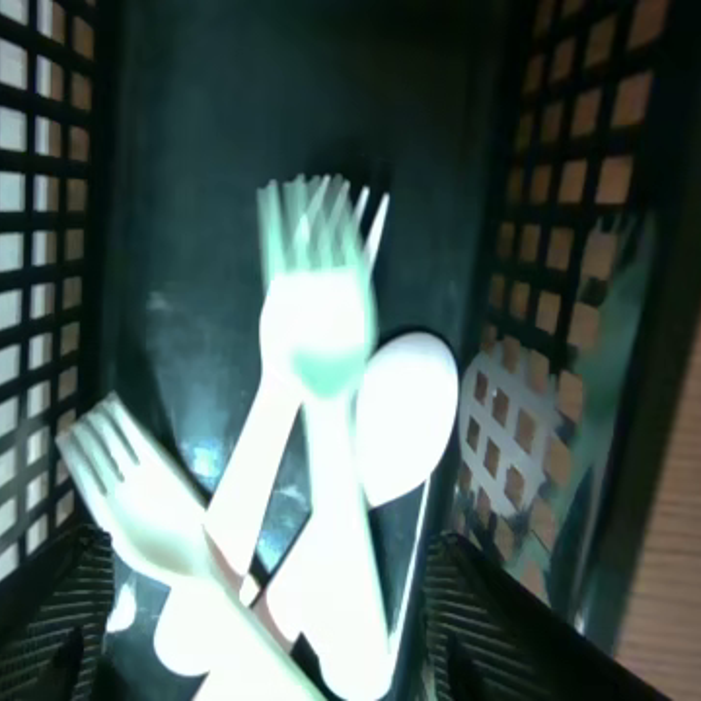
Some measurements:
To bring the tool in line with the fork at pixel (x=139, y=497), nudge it left.
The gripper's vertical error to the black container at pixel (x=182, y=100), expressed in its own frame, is 6 cm up.
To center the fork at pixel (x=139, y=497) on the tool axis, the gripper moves 4 cm left and 4 cm down.
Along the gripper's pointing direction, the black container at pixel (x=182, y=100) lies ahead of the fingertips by 11 cm.
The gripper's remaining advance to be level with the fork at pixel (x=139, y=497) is 7 cm.
